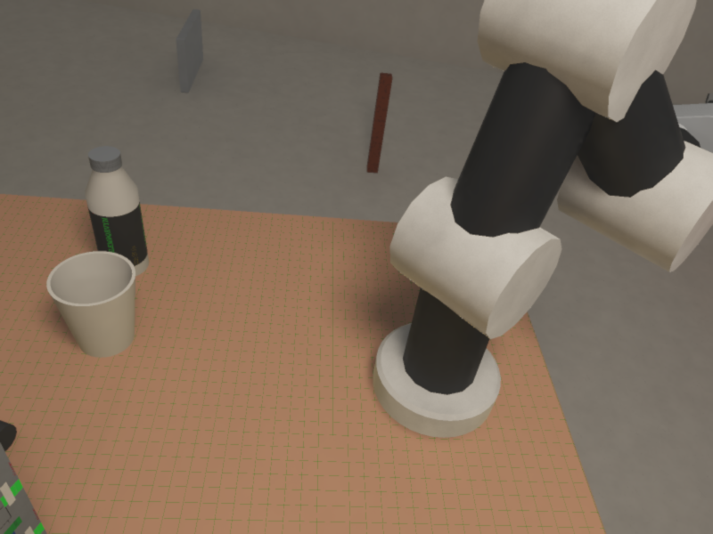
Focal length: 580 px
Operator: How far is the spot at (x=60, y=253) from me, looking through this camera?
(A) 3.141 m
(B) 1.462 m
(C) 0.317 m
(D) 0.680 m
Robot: D
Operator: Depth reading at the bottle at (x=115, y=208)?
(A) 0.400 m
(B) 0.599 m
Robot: B
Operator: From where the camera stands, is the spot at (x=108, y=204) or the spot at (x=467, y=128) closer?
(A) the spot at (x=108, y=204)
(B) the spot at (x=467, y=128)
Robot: A
